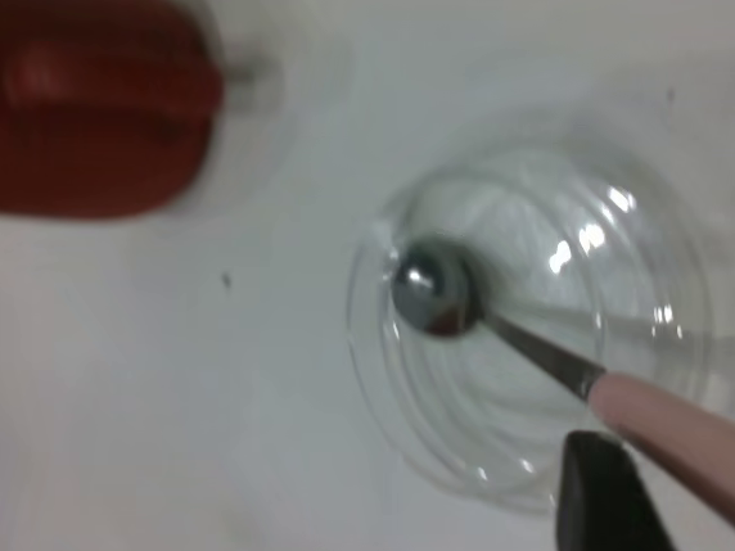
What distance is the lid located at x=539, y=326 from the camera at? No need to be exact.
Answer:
Maybe 0.19 meters.
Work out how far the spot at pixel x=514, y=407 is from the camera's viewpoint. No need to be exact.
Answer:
It's about 0.19 meters away.
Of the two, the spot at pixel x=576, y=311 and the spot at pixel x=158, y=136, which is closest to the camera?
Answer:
The spot at pixel x=576, y=311 is closest.
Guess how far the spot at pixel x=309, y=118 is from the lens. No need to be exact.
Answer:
I'd estimate 0.25 meters.
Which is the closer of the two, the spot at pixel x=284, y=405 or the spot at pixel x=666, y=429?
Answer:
The spot at pixel x=666, y=429 is nearer.
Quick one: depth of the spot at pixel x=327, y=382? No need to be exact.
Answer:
Looks like 0.25 meters.
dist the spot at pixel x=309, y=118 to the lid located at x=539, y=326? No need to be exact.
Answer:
The distance is about 0.11 meters.
